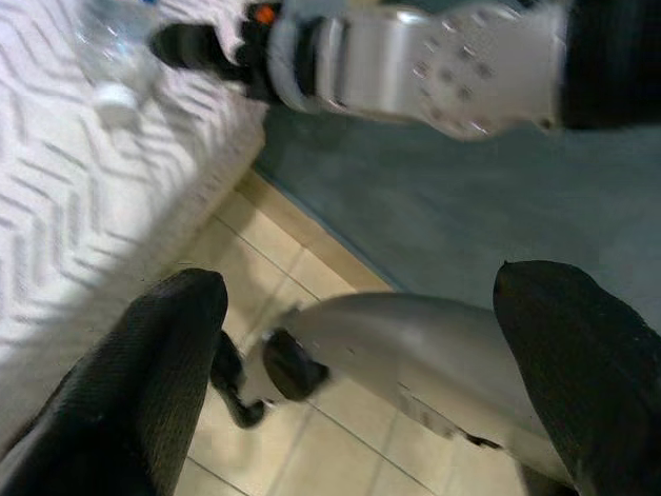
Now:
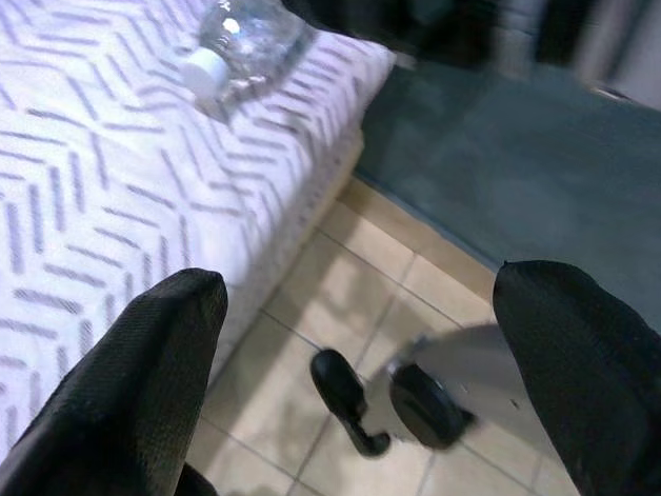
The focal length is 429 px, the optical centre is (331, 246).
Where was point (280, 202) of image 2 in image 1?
[185, 182]
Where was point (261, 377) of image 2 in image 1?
hidden
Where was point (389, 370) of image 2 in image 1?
[264, 338]
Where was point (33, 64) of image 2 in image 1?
out of view
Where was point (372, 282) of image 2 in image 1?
[261, 270]
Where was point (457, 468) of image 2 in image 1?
[323, 436]
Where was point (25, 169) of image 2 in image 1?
out of view
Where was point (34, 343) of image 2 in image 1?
out of view
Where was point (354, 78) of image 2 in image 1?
hidden
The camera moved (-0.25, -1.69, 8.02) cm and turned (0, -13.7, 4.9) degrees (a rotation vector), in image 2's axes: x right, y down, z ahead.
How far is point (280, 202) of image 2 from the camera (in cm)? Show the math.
Match in image 1: (185, 182)
Lens distortion: small
With the camera's turn undone = (185, 182) rotated by (0, 13.7, -4.9) degrees = (288, 193)
Shift in y = 193 - 202 = -9 px, too small to triangulate
Depth ~ 31.3 cm
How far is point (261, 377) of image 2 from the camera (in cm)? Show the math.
Match in image 1: hidden, so can't triangulate
Depth ~ 67.6 cm
